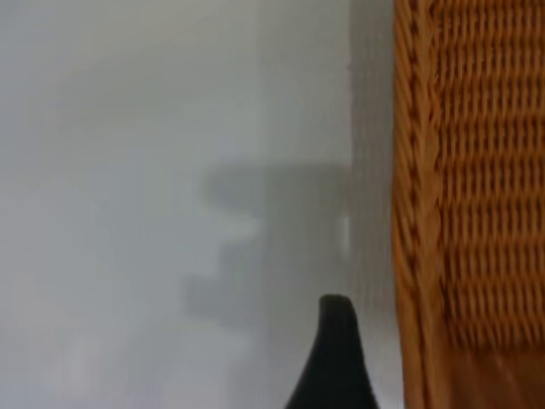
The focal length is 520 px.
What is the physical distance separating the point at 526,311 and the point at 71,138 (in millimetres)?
298

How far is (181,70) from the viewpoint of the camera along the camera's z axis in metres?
0.338

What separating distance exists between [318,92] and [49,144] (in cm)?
17.5

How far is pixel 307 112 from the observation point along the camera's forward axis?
0.334 m

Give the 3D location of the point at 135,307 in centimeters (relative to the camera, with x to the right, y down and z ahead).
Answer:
(-9.0, 6.1, 33.0)

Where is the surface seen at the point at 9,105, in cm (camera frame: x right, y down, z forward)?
(-17.3, -6.8, 33.9)

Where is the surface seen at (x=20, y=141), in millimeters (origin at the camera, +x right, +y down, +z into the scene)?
(-165, -45, 338)

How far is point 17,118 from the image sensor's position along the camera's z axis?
1.110ft

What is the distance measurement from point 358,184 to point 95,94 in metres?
0.178

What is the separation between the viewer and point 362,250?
0.328 m

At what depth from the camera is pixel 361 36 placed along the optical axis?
1.094ft

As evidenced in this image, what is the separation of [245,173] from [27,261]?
0.149m

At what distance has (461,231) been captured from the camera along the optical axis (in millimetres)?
310

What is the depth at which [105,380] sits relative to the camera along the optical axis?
1.077ft

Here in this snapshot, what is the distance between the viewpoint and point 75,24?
341 mm

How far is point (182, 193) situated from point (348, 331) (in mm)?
242

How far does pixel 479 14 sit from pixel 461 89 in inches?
1.83

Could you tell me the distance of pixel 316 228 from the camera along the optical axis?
330 millimetres
